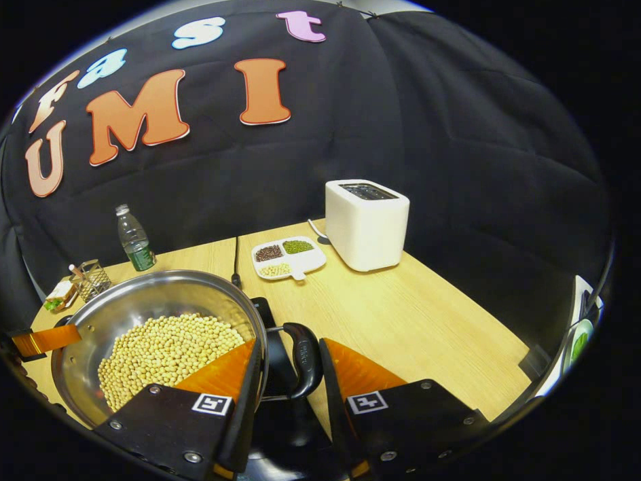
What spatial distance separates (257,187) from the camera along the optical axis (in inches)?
26.12

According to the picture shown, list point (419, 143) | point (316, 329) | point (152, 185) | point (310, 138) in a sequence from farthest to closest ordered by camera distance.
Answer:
point (419, 143), point (310, 138), point (152, 185), point (316, 329)

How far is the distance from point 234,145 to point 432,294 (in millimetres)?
678

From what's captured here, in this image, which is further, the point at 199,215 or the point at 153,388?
the point at 199,215

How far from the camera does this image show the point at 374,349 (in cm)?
26.6

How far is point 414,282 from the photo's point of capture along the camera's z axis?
15.59 inches

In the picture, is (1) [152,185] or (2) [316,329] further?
(1) [152,185]

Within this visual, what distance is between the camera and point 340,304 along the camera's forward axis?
358 millimetres

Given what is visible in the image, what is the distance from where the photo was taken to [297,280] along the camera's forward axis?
0.422m

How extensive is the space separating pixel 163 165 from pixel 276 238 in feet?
1.453

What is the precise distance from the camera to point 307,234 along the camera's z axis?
2.025 ft

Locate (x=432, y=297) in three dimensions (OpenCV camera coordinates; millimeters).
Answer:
(214, 115, 352)

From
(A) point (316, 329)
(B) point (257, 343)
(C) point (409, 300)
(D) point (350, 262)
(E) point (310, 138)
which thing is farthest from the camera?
(E) point (310, 138)

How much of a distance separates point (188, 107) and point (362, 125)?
1.993 feet

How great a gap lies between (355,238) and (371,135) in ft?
1.897

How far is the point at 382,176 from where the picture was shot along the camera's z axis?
2.750 ft

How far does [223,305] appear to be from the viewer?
21.1 centimetres

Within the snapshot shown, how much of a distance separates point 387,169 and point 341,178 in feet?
0.740

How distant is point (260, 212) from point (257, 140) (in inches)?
10.75

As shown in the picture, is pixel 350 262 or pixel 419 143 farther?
pixel 419 143

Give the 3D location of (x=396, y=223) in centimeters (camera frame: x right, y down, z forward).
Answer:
(14.0, -3.6, 37.7)

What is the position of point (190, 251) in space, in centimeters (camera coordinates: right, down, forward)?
(-38.2, 3.4, 55.8)

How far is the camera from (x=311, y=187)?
0.744 metres
